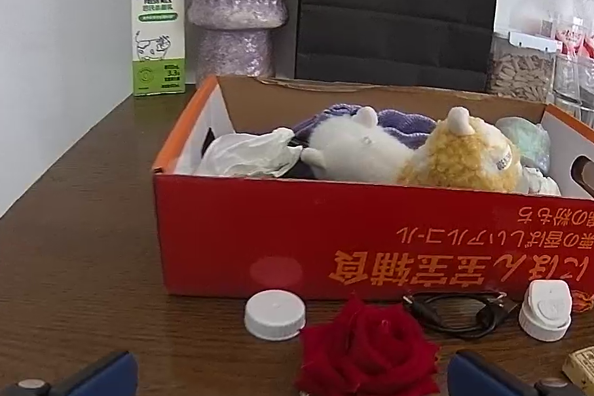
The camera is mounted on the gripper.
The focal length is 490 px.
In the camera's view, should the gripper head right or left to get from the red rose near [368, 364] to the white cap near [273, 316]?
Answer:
Left.
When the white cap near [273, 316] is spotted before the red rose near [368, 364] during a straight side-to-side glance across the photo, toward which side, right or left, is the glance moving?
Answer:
Right.
